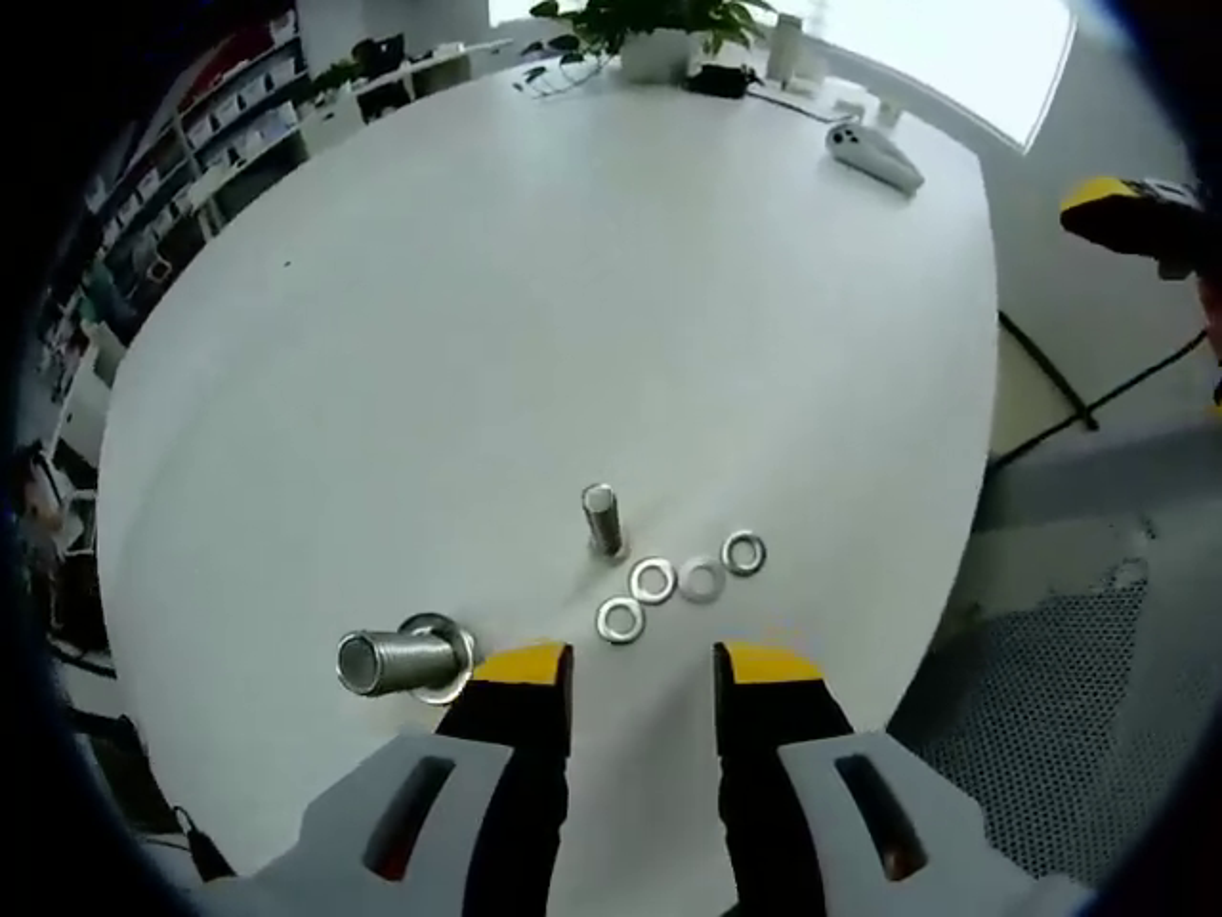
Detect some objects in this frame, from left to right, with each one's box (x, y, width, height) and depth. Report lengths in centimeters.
large silver bolt: [336, 613, 141, 92], 11.5 cm
silver metal washer: [399, 613, 80, 92], 13.5 cm
large silver bolt: [582, 483, 44, 77], 13.8 cm
silver metal washer: [596, 596, 49, 48], 15.7 cm
silver metal washer: [678, 556, 48, 48], 16.0 cm

